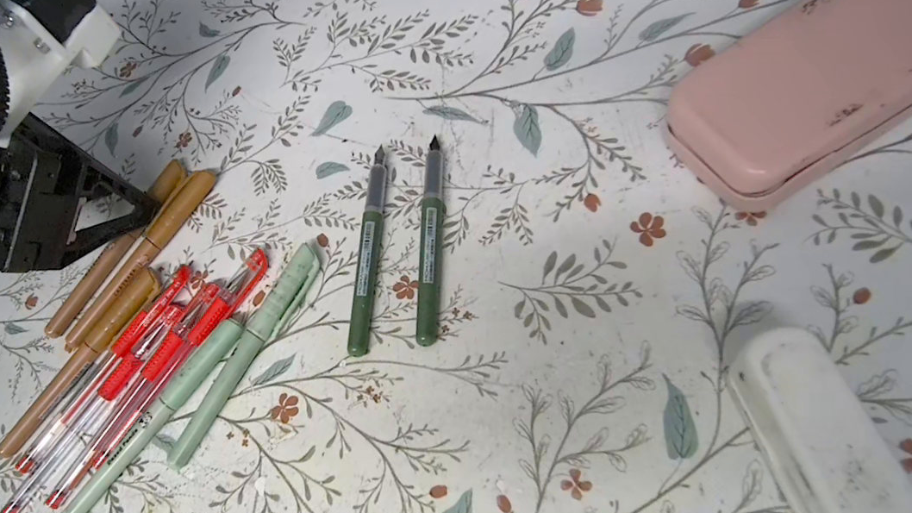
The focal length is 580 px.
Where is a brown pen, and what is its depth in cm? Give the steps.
Position in the image: (190, 195)
Opposite edges: (69, 350), (207, 172)
Apparent span = √((207 − 69)² + (350 − 172)²) = 225 px
True span ≈ 13.8 cm
Depth = focal length × true span / apparent span = 580 × 13.8 / 225 = 35.6 cm
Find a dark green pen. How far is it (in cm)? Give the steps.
Position in the image: (379, 170)
Opposite edges: (357, 355), (380, 148)
Apparent span = √((380 − 357)² + (355 − 148)²) = 208 px
True span ≈ 12.0 cm
Depth = focal length × true span / apparent span = 580 × 12.0 / 208 = 33.5 cm
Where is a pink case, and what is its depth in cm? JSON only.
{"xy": [821, 80], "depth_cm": 26.3}
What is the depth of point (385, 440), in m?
0.294
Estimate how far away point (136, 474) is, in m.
0.330
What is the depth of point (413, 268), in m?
0.327
